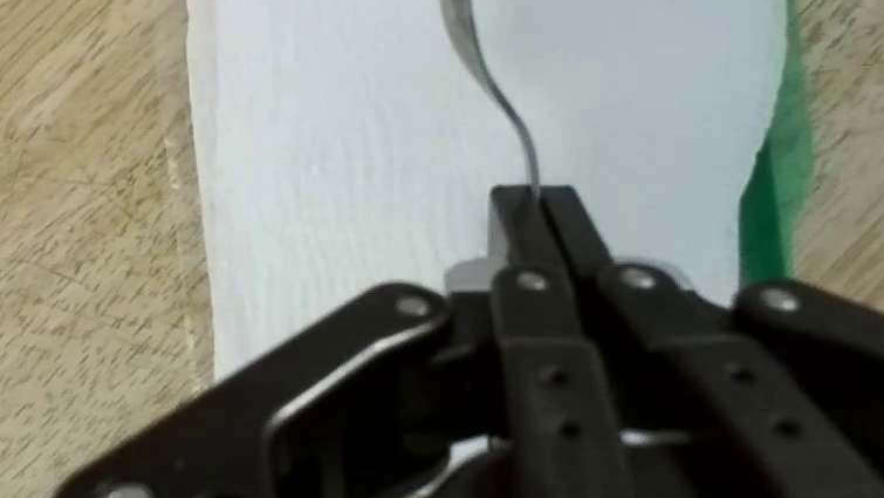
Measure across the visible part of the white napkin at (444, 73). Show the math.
True size: about 16.8 cm
Edges: (191, 91), (782, 51)
Apparent size = sqrt((782 - 191)^2 + (91 - 51)^2) = 592 px
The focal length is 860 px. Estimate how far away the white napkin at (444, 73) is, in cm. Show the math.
Distance = focal length * true size / apparent size = 860 * 16.8 / 592 = 24.4 cm
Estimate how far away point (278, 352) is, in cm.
11.0
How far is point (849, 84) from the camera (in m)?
0.246
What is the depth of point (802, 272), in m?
0.244
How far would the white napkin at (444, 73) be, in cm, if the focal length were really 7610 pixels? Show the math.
Distance = focal length * true size / apparent size = 7610 * 16.8 / 592 = 216.0 cm
